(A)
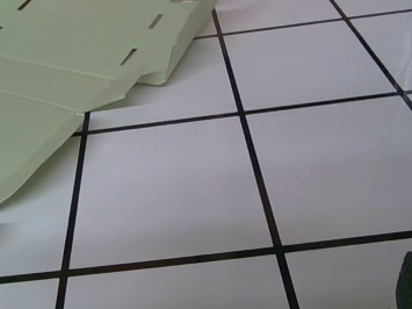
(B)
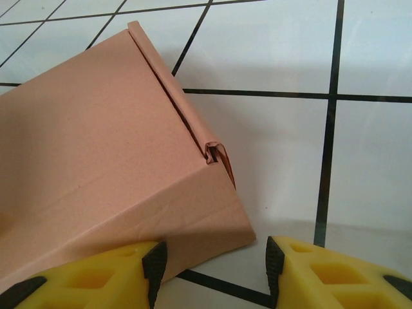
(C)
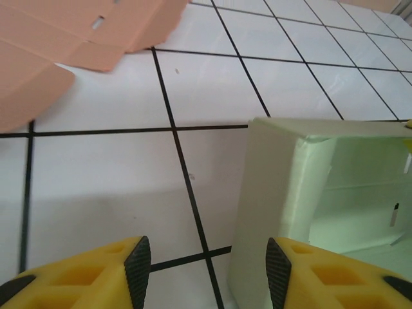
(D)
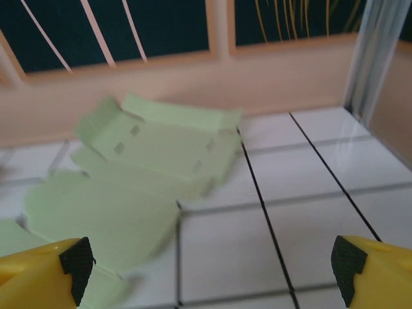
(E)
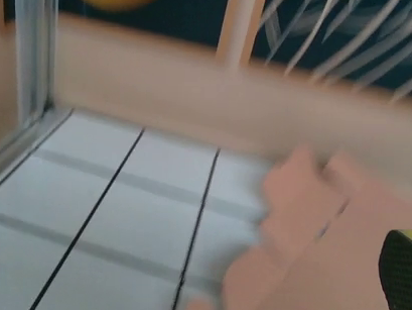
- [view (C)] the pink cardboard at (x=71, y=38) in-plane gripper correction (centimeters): left by 12 / up by 7
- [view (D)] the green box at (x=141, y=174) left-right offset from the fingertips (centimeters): left by 10
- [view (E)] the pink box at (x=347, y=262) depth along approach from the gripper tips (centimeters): 20
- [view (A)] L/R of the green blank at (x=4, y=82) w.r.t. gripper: left
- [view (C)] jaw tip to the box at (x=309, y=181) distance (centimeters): 5
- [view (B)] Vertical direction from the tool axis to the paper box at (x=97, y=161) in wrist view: up
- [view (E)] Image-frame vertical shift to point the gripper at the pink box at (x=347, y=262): down
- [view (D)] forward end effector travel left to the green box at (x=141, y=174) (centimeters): 25
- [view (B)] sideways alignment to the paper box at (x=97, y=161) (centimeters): left by 4
